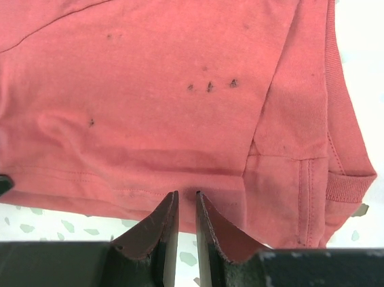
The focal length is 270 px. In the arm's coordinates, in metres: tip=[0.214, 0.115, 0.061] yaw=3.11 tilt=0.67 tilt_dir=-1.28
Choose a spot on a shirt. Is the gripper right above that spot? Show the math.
Shirt: at (137, 81)
Where the gripper would land: (198, 181)
Error right in the image ≈ -0.046 m
Error up in the image ≈ 0.066 m
Image right, in the arm's axes = (cos(yaw), sin(yaw)) = (cos(3.11), sin(3.11)) = (-1.000, 0.032)
Image up, in the arm's axes = (-sin(yaw), cos(yaw)) = (-0.032, -1.000)
Move = error right * image right + error up * image up = -0.046 * (-1.000, 0.032) + 0.066 * (-0.032, -1.000) = (0.044, -0.067) m
Goal = tip + move = (0.214, 0.115) + (0.044, -0.067) = (0.258, 0.048) m
Length of the move = sqrt(0.044^2 + (-0.067)^2) = 0.080 m
Lined up (within 0.02 m)? 0.080 >= 0.02, so no
